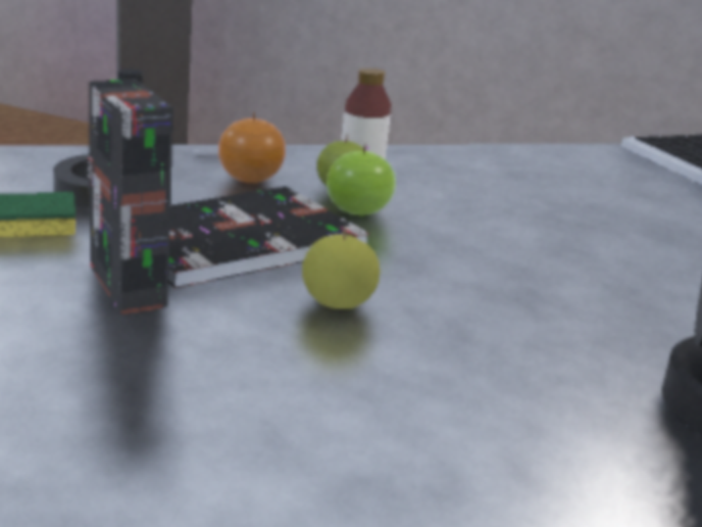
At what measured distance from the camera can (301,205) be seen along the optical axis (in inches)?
37.35

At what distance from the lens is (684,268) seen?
941mm

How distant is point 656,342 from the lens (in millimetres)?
798

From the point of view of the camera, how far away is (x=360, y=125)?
106.6 cm

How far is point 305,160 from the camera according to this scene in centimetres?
113.1

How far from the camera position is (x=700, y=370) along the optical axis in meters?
0.690

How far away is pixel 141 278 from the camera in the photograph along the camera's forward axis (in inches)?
28.48

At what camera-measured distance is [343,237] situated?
2.515 ft
